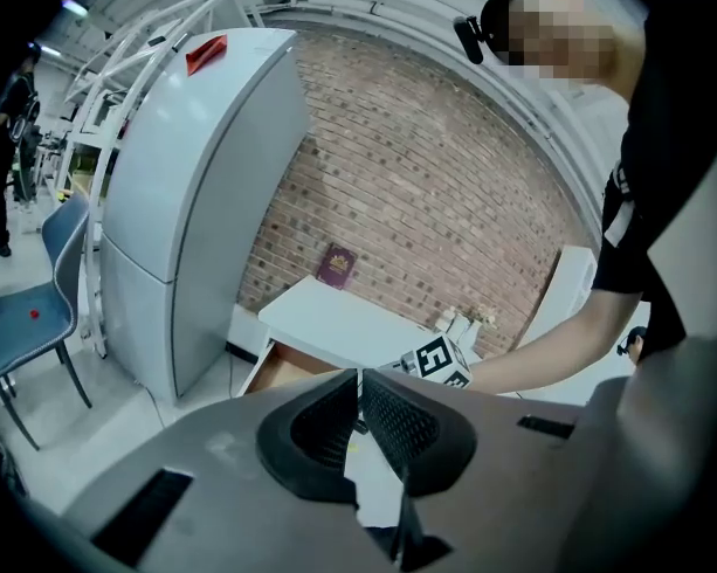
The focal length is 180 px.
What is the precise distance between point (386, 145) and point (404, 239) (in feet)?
1.788

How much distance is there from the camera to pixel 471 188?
2.982 ft

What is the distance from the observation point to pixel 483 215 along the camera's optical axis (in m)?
0.955

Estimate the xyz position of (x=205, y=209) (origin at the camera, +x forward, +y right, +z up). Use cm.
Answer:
(40.8, -46.4, 23.1)

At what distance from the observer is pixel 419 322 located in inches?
43.39

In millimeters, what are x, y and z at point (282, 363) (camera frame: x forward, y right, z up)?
(570, -268, -273)

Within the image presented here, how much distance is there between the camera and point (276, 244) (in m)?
0.920

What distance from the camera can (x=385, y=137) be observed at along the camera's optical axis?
0.808 meters

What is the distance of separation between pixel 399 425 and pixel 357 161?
1067mm

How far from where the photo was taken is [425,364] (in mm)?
244

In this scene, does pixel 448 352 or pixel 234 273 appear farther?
pixel 234 273

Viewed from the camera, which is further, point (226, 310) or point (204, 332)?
point (226, 310)

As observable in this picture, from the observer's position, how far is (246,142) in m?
0.408

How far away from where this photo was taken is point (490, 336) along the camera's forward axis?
119.0 cm

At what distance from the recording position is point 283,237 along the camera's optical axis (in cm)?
91.4

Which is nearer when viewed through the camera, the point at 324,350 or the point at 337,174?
the point at 324,350

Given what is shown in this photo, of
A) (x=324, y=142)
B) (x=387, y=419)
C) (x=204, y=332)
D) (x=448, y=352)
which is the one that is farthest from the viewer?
(x=324, y=142)

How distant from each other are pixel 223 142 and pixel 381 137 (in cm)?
81.9

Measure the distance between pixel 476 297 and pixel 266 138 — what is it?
1.439 m

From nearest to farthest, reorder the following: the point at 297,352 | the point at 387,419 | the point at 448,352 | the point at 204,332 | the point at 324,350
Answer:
the point at 387,419
the point at 448,352
the point at 324,350
the point at 297,352
the point at 204,332

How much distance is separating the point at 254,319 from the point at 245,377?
0.366m

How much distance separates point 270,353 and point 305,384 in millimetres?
536

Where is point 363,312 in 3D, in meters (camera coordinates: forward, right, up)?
(0.828, 0.022, -0.125)
